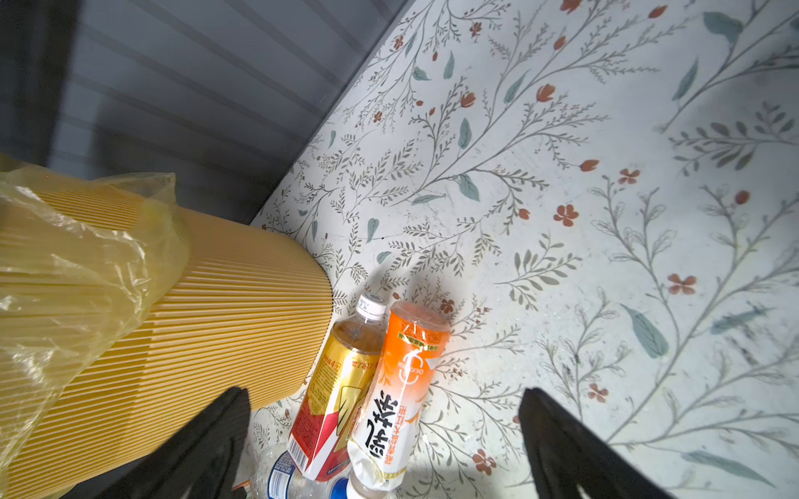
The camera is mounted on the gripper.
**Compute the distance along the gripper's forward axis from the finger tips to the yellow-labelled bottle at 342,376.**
Depth-wise, along the approach, the yellow-labelled bottle at 342,376 lies in front of the fingers by 12.9 centimetres.

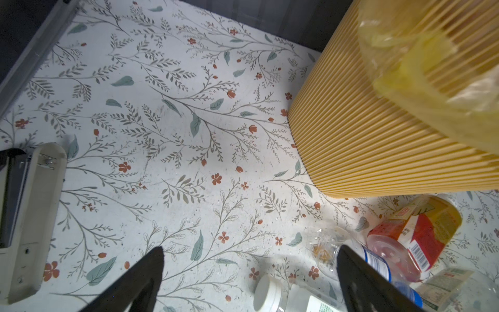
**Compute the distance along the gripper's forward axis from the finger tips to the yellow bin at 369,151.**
Depth-wise, along the approach, the yellow bin at 369,151 lies in front of the fingers by 10.6 centimetres.

